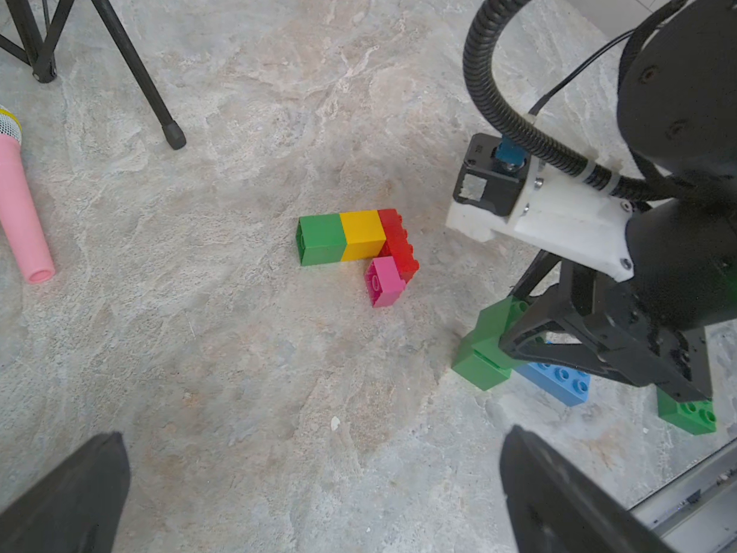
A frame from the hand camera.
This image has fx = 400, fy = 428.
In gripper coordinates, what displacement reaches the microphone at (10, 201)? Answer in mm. Left by 250 millimetres; down by 50 millimetres; forward by 240 millimetres
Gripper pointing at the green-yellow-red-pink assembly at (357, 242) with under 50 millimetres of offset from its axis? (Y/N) N
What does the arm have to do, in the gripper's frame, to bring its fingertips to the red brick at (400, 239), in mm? Right by 76 millimetres; down by 92 millimetres; forward by 252 millimetres
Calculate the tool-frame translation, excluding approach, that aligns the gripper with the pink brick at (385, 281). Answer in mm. Right by 58 millimetres; down by 109 millimetres
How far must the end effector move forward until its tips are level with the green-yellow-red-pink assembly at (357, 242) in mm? 245 millimetres
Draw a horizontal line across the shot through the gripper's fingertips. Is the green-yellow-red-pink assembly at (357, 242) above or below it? Above
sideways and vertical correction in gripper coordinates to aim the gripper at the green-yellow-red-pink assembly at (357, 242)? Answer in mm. Right by 37 millimetres; down by 90 millimetres
